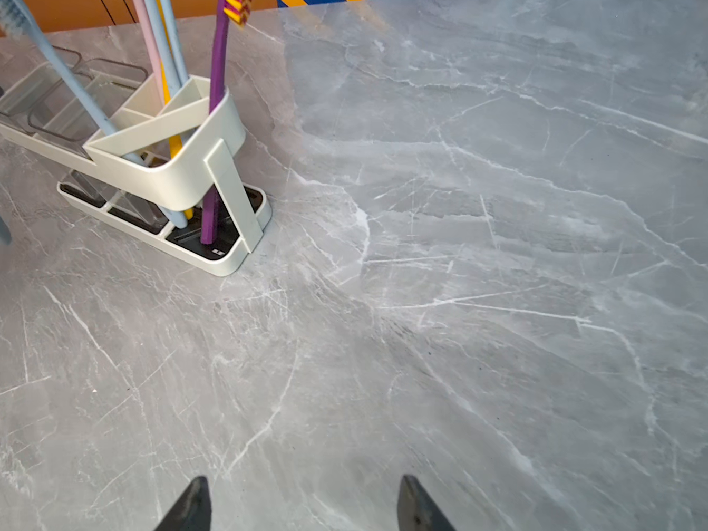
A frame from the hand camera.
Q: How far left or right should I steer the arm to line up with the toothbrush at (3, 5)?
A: For the toothbrush at (3, 5): 5.5 in to the left.
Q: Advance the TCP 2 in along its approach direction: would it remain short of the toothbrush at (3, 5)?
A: yes
